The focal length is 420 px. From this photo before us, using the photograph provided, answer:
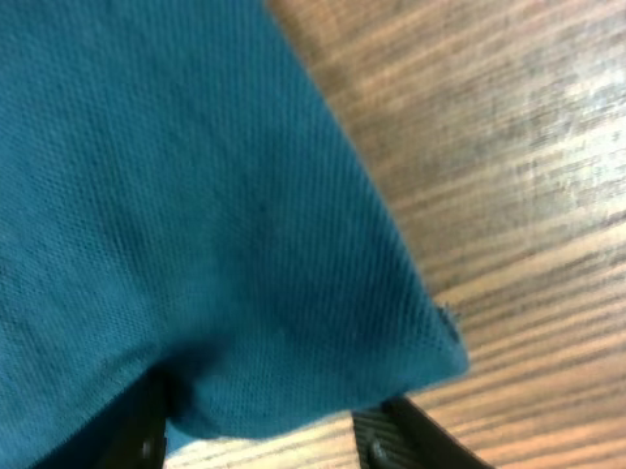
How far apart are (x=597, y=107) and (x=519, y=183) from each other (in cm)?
1.5

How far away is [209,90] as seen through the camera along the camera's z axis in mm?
61

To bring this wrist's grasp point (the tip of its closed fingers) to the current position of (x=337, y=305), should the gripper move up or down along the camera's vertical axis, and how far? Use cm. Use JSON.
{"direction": "up", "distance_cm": 2.2}

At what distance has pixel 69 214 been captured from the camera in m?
0.069

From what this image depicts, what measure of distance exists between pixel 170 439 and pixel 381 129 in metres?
0.082

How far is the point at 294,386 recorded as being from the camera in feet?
0.274

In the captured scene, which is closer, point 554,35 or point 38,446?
point 554,35

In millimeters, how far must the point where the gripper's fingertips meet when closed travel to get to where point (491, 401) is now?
50

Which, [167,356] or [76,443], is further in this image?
[167,356]

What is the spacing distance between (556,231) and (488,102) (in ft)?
0.090

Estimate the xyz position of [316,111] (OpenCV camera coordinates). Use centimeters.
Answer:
(0.0, -1.8, 6.4)

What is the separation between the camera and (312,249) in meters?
0.072

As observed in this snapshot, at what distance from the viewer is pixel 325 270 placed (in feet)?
0.241

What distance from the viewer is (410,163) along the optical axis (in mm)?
72

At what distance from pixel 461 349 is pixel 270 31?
7.0 cm

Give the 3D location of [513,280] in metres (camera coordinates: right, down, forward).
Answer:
(0.037, 0.009, 0.084)

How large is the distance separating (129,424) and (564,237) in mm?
81

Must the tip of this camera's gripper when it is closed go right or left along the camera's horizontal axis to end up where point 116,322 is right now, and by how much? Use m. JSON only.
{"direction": "left", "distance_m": 0.028}

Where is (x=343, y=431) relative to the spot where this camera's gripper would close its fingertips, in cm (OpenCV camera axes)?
(1.8, 1.4, 1.0)

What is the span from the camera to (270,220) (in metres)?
0.070

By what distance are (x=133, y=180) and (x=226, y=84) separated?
2.2cm

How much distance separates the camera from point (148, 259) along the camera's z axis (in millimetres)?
73

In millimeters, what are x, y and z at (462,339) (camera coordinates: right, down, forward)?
(30, 22, 90)

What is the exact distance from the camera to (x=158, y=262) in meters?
0.073
